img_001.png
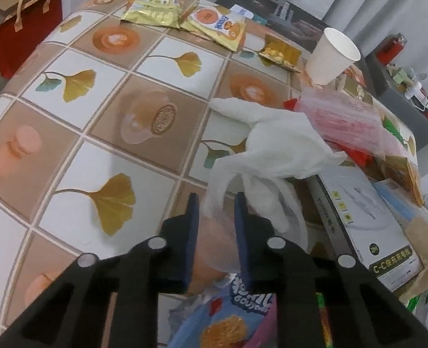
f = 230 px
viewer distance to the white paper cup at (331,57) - 28 cm
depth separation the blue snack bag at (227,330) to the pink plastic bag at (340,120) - 10 cm
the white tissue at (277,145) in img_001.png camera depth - 20 cm
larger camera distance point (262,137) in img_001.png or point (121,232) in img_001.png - point (262,137) in img_001.png
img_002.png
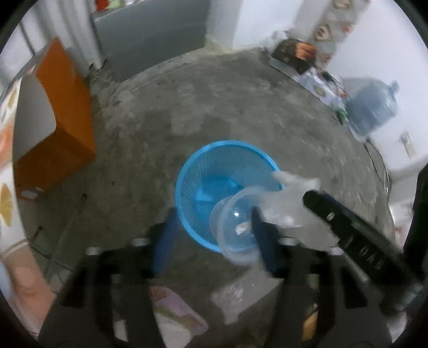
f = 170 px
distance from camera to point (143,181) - 53 cm
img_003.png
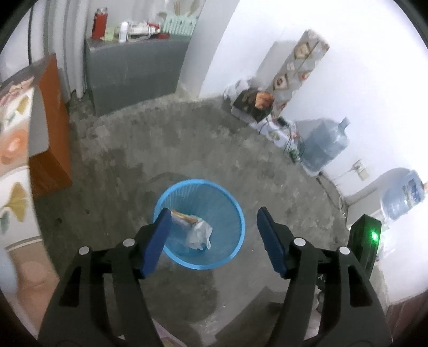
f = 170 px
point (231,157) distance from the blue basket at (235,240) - 50 cm
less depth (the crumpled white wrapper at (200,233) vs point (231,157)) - the crumpled white wrapper at (200,233)
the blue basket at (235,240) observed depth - 44 cm
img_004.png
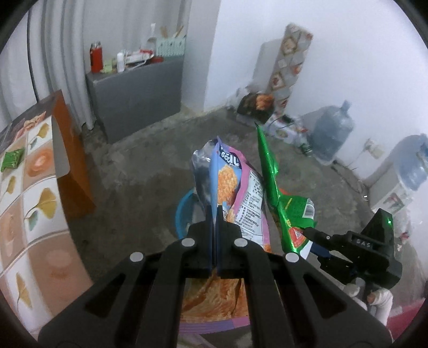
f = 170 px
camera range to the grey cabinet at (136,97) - 76 cm
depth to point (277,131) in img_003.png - 102 cm
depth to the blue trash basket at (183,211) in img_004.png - 45 cm
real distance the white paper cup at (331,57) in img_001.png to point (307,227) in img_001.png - 25 cm
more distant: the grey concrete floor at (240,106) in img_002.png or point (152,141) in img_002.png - the grey concrete floor at (240,106) in img_002.png
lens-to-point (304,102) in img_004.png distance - 107 cm
